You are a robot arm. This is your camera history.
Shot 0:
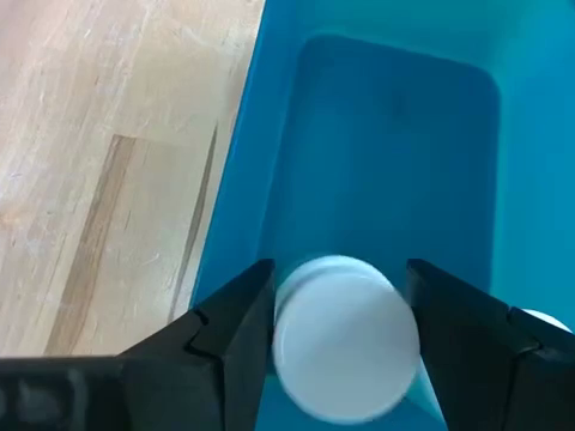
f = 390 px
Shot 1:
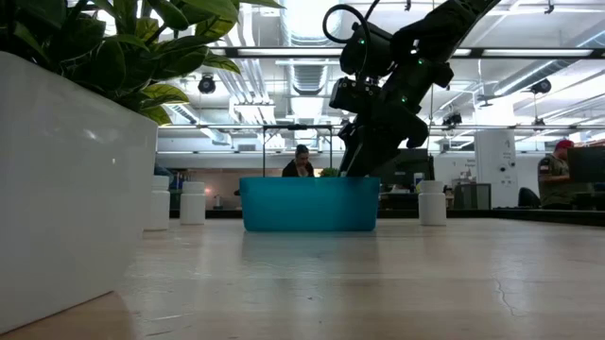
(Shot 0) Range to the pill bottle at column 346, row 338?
8.0 cm.
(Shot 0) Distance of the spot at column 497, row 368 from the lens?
6.3 cm.
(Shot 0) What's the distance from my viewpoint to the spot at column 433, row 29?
18.4 cm.
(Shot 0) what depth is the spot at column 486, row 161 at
18.4 cm.
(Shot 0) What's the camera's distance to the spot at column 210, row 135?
18.2 cm.
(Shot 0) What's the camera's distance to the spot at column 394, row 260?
17.1 cm.
